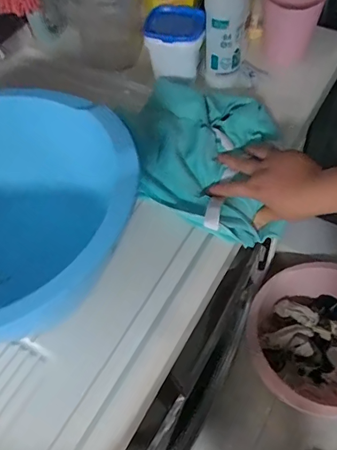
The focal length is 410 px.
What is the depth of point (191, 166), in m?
0.571
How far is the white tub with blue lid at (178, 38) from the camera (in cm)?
67.2
